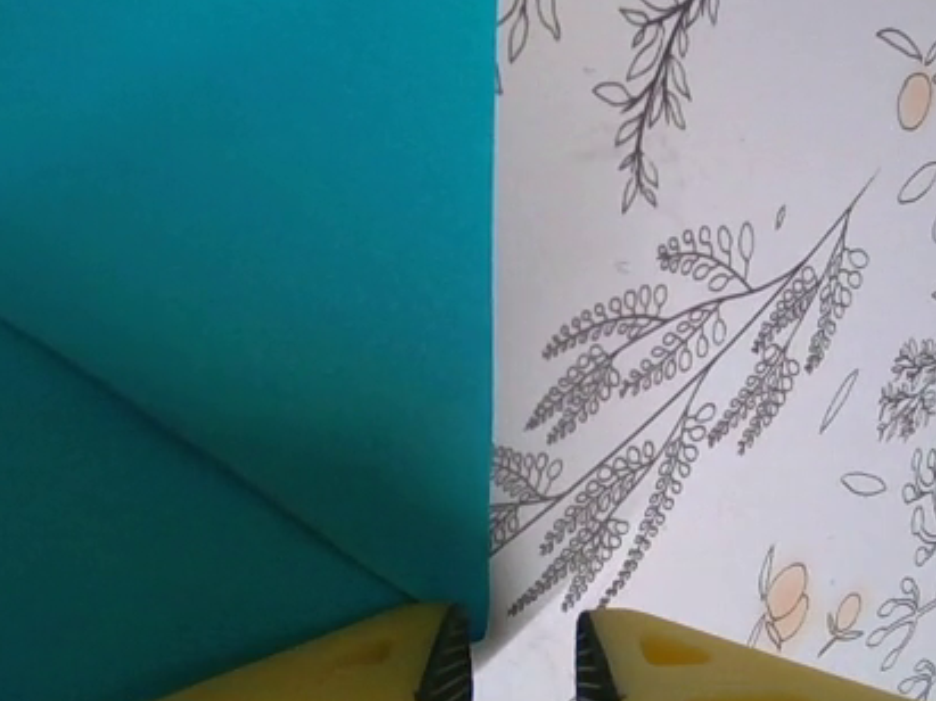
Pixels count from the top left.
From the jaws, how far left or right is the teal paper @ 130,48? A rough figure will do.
0.03 metres to the left

